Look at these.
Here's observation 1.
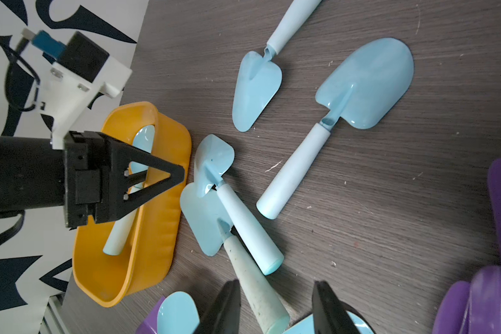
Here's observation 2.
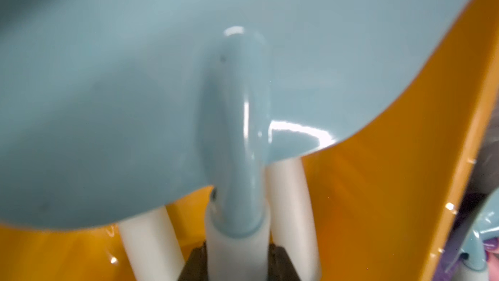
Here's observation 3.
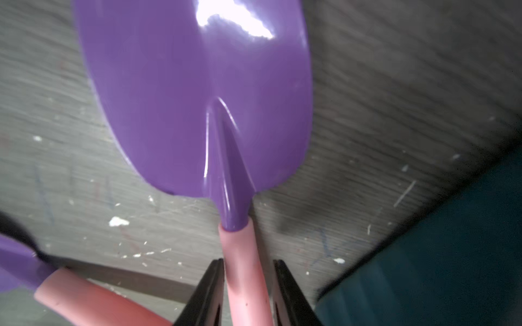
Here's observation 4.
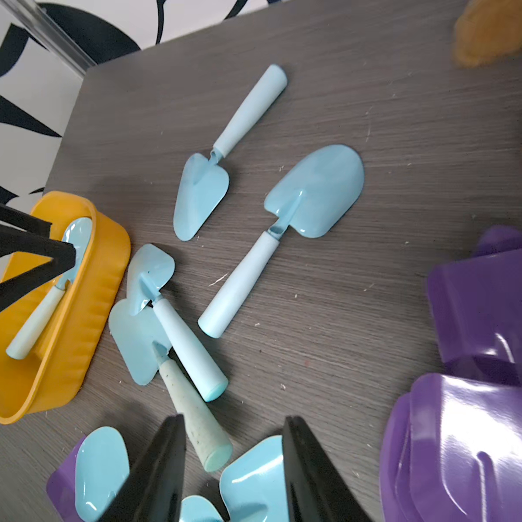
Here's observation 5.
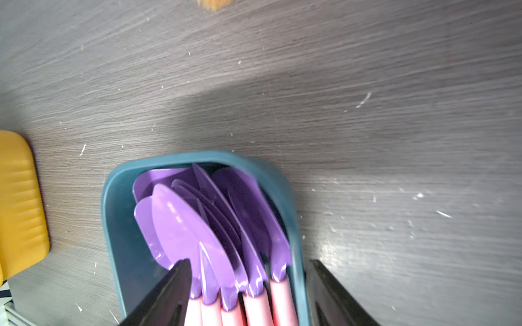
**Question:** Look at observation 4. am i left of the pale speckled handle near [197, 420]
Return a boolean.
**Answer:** False

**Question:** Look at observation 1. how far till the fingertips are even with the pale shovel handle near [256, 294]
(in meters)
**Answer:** Roughly 0.066 m.

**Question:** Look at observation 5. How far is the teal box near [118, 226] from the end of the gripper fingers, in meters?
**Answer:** Approximately 0.121 m.

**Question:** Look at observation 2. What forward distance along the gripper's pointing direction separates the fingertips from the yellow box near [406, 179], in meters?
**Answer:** 0.007 m or so.

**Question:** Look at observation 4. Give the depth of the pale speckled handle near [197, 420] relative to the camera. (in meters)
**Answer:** About 0.234 m.

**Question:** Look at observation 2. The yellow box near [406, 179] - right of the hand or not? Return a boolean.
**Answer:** True

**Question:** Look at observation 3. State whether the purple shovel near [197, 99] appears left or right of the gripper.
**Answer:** Should be left.

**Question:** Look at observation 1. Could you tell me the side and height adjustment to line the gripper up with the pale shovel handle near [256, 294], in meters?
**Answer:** Translate 0.022 m left and 0.097 m down.

